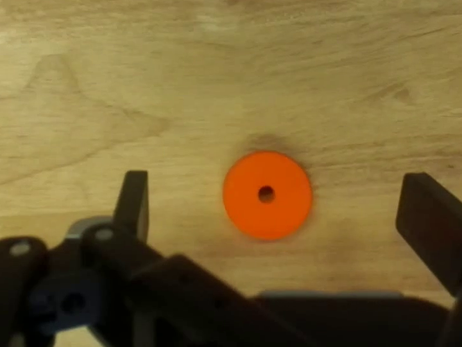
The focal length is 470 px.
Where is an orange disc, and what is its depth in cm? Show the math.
Position in the image: (266, 213)
Endpoints: (222, 198), (313, 192)
Apparent size = √((313 - 222)² + (198 - 192)²) = 91 px
Real size ≈ 3.9 cm
Distance = focal length × real size / apparent size = 470 × 3.9 / 91 = 20.1 cm
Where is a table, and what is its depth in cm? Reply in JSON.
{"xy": [157, 60], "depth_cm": 21.3}
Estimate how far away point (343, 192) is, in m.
0.206
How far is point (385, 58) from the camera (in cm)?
20.9
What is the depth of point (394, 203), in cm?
20.5
